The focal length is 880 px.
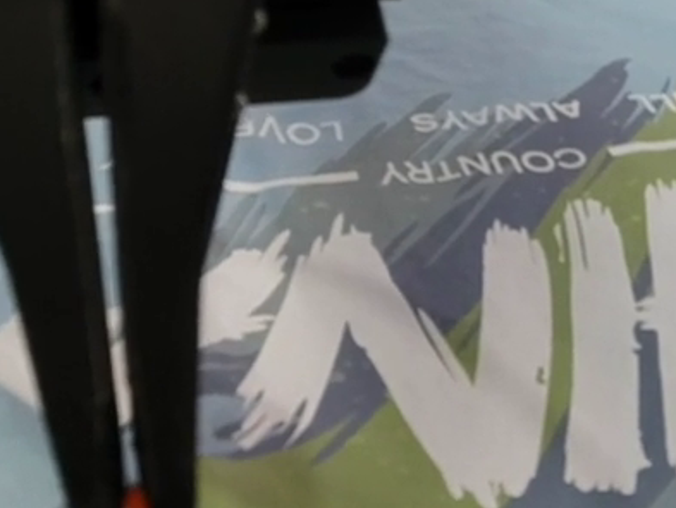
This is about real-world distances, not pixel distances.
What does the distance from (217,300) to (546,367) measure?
3.72 inches

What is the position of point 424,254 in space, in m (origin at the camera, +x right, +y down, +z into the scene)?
(0.026, 0.000, 0.269)

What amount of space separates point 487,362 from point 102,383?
163 mm

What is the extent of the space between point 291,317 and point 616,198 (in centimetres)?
11.9

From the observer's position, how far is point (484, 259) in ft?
0.87

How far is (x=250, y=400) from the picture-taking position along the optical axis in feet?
0.74

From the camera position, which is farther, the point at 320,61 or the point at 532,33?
the point at 532,33

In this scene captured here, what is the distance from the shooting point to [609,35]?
0.38m

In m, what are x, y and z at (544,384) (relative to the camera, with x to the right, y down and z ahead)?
(0.054, 0.034, 0.227)

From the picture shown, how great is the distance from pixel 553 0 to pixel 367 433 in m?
0.27

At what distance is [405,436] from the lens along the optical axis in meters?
0.21

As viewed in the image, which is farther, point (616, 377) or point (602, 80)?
point (602, 80)

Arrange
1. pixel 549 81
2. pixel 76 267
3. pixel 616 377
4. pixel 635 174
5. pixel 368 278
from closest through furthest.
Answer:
pixel 76 267, pixel 616 377, pixel 368 278, pixel 635 174, pixel 549 81

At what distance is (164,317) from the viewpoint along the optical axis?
0.284 feet

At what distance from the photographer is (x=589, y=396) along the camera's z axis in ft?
0.73

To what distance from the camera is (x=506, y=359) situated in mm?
235

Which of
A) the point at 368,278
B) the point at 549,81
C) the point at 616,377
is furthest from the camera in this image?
the point at 549,81

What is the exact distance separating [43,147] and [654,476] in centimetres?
17.3

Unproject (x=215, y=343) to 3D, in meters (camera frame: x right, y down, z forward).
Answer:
(-0.034, 0.025, 0.240)

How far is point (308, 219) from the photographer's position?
282mm

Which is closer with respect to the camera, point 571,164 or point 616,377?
point 616,377

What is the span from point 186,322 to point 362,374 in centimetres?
14.8

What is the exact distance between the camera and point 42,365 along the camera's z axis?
0.267ft
